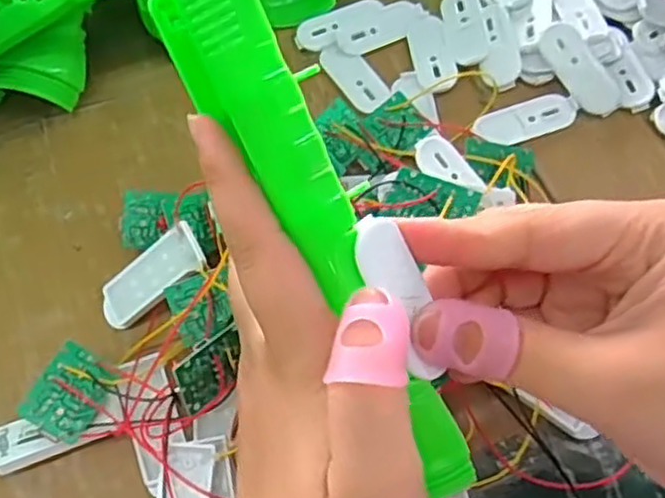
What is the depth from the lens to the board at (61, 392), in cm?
28.2
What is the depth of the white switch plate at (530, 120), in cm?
34.2
